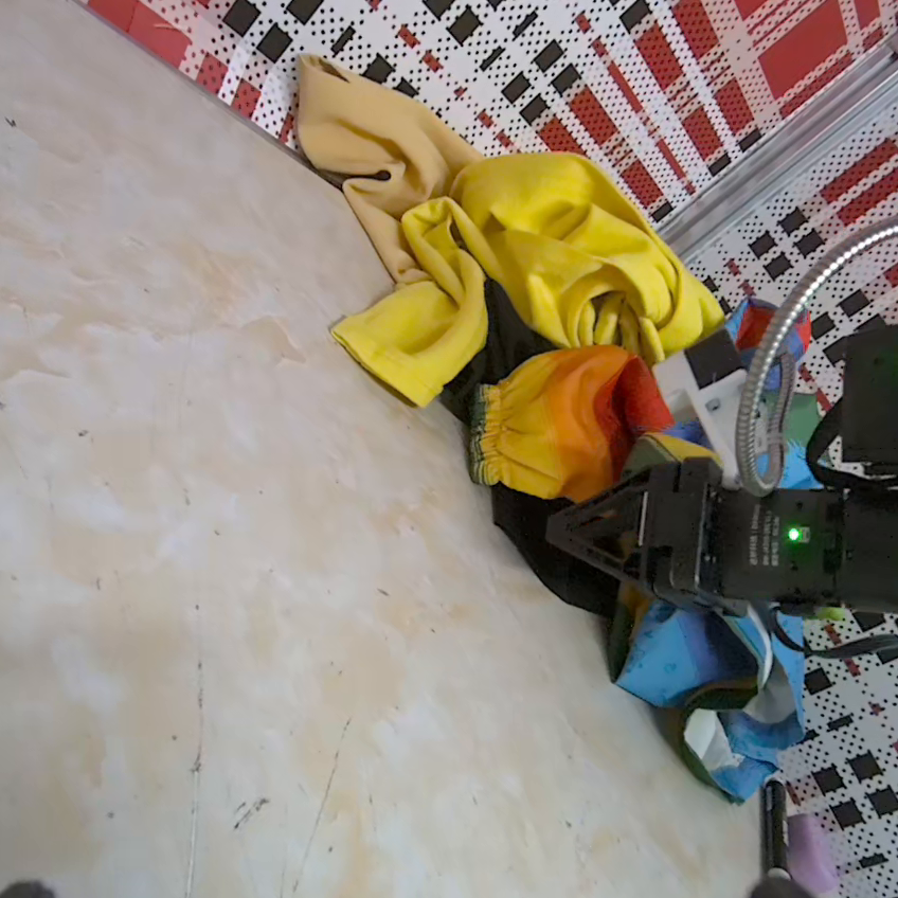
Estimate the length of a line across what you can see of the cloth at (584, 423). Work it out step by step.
Actual size: about 12.5 cm
Edges: (469, 432), (670, 417)
Apparent size = sqrt((670 - 469)^2 + (432 - 417)^2) = 202 px
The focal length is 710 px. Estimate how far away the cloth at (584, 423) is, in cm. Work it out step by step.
Depth = focal length * actual size / apparent size = 710 * 12.5 / 202 = 43.9 cm
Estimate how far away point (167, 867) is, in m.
0.200
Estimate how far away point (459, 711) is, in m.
0.338
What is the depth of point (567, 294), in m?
0.527
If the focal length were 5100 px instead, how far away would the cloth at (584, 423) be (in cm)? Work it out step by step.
Depth = focal length * actual size / apparent size = 5100 * 12.5 / 202 = 315.6 cm
